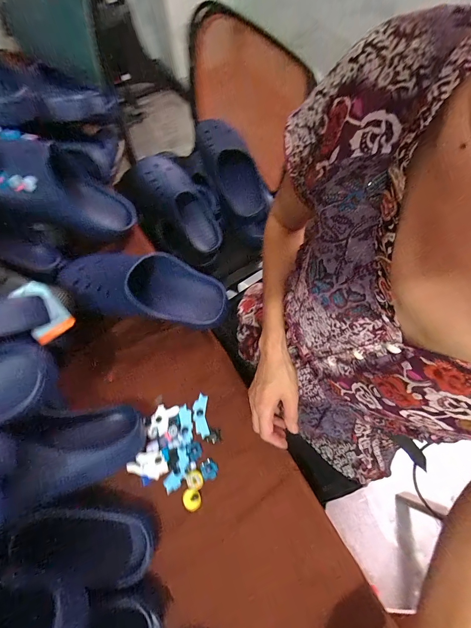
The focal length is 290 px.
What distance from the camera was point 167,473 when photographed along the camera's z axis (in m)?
0.444

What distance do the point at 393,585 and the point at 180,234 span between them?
1.175 meters

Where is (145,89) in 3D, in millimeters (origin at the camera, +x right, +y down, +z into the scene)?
(-549, -1369, 1799)

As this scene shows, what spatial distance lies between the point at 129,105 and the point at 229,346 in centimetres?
170.1

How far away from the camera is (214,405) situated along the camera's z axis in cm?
47.9

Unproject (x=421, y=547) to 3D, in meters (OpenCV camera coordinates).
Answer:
(0.604, 0.757, 0.953)

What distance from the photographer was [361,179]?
216mm

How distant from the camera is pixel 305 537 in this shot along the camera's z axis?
1.345 ft

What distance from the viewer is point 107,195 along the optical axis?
23.11 inches

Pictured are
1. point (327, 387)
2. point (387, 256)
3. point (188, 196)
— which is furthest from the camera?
point (188, 196)

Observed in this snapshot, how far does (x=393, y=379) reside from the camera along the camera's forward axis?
0.265m

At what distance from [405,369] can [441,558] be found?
24.4 cm

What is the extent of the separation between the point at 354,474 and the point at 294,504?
16.7 cm

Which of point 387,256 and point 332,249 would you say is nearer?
point 387,256

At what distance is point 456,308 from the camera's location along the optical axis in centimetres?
18.3

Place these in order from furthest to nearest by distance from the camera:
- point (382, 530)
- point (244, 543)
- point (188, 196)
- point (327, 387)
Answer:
point (382, 530)
point (188, 196)
point (244, 543)
point (327, 387)

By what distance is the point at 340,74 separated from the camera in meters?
0.224

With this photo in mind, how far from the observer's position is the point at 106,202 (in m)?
0.576

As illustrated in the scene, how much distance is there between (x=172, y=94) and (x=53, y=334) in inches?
81.67

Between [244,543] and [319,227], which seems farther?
[244,543]

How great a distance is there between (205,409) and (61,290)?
0.971ft

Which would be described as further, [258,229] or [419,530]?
[419,530]

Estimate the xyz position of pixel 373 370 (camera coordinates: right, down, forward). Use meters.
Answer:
(0.132, 0.054, 0.282)
